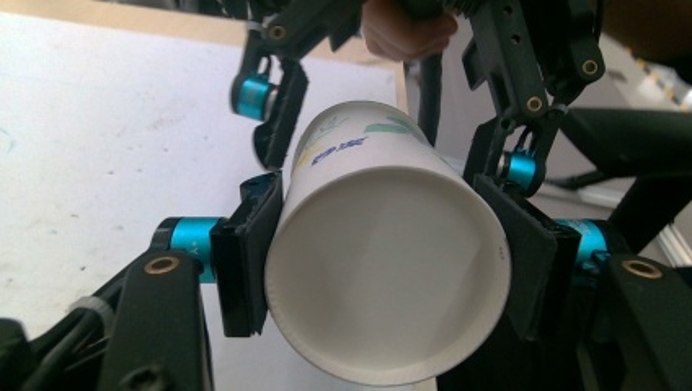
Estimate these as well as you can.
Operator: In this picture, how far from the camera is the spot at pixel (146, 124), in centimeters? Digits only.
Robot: 30.6
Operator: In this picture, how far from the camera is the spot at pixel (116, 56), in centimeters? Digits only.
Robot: 37.7
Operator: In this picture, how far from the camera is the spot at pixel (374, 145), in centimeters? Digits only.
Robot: 8.4
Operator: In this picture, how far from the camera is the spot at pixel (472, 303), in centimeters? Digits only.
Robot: 8.1
